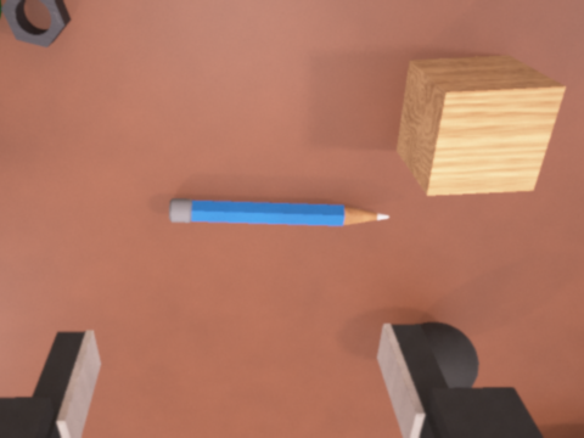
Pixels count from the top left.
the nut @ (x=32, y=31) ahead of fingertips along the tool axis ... 10.2 cm
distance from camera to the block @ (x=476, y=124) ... 17.5 cm
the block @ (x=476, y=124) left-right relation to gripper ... right
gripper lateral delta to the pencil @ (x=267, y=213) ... right by 1.5 cm
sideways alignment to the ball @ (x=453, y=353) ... right by 10.7 cm
